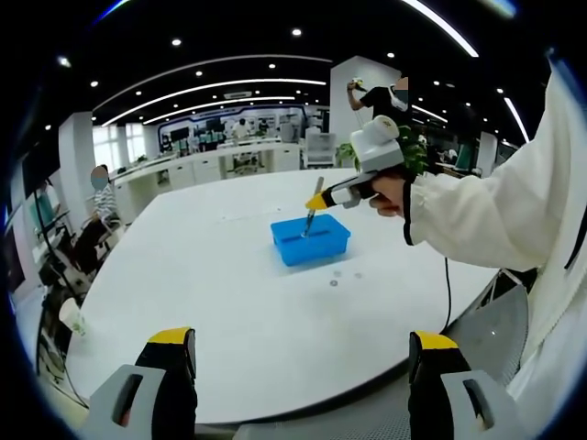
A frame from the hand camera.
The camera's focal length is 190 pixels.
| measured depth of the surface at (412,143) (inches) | 23.4 |
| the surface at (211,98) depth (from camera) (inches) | 158.2 |
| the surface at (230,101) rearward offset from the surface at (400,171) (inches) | 154.8 |
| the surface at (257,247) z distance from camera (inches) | 19.2 |
